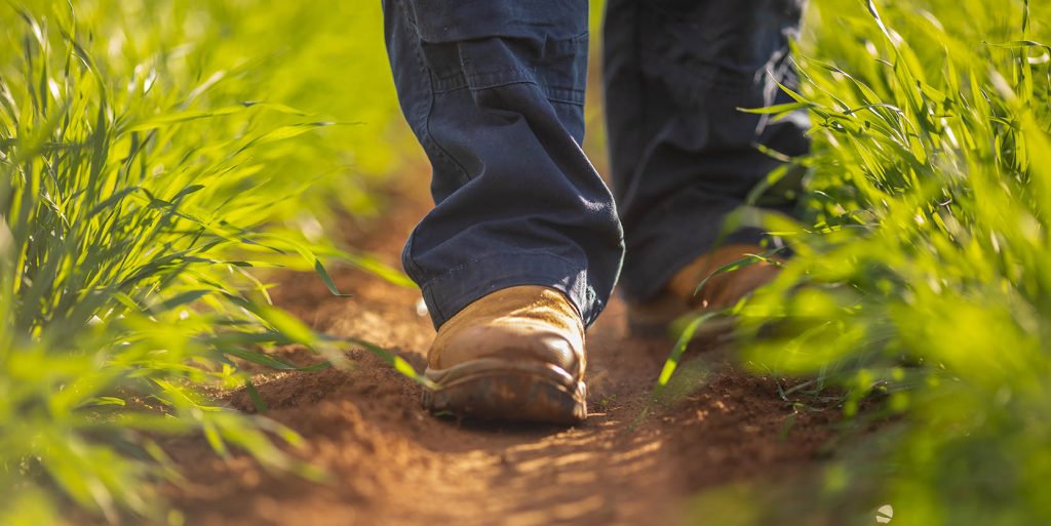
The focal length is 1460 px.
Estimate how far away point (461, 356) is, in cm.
100.4
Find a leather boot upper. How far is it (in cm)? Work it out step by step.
Position in the image: (514, 331)
Edge pixels: (435, 337), (583, 326)
Size in the image = sqrt((583 - 435)^2 + (337 - 326)^2) = 148 px
Real size: about 10.4 cm
Depth = focal length * real size / size in the image = 1460 * 10.4 / 148 = 102.6 cm
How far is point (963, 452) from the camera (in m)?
0.789
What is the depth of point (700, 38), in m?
1.351
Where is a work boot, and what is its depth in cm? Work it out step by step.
Position in the image: (512, 359)
Edge pixels: (426, 371), (583, 347)
Size in the image = sqrt((583 - 426)^2 + (371 - 347)^2) = 159 px
Real size: about 10.9 cm
Depth = focal length * real size / size in the image = 1460 * 10.9 / 159 = 100.1 cm
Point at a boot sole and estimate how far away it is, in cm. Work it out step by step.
Position in the image: (508, 392)
Edge pixels: (424, 392), (585, 398)
Size in the image = sqrt((585 - 424)^2 + (398 - 392)^2) = 161 px
Real size: about 11.0 cm
Depth = focal length * real size / size in the image = 1460 * 11.0 / 161 = 99.8 cm
